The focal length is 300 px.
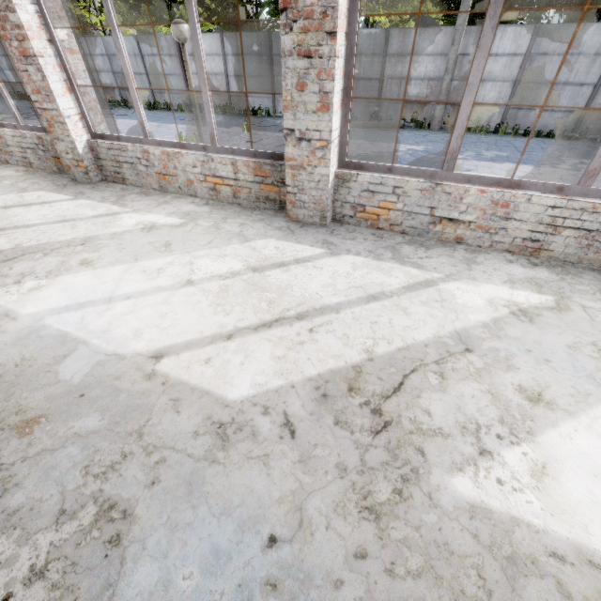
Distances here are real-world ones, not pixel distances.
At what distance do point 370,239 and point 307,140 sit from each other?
1.41 metres

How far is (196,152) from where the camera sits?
4.51 metres

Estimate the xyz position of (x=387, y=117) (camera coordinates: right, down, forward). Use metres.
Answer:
(4.56, -9.59, 15.77)

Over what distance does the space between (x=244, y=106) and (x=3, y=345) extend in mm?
20005

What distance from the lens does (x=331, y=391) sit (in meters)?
2.17

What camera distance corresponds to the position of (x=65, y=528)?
61.3 inches

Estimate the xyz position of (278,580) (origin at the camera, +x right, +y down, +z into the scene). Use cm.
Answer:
(-10, 130, 140)

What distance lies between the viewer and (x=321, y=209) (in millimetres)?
3996

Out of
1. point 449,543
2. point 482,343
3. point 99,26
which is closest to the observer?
point 449,543

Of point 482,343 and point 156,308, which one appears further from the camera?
point 156,308

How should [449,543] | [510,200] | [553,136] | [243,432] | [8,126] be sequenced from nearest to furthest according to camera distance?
[449,543], [243,432], [510,200], [8,126], [553,136]

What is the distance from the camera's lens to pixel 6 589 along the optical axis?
1382 millimetres

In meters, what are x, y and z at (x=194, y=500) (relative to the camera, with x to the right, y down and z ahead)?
(-0.58, 1.10, 1.65)

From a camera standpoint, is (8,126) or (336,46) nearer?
(336,46)

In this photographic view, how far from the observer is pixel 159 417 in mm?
2021

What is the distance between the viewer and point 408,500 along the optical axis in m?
1.64

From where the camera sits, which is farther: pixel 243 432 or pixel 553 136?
pixel 553 136

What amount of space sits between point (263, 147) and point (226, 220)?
9.30 metres

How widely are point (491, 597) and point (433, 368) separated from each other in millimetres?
1269

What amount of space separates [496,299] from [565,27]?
52.8 ft

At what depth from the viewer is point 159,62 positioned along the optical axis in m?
18.7

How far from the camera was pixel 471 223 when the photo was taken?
11.6 feet

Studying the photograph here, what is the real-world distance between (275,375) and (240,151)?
11.3 feet
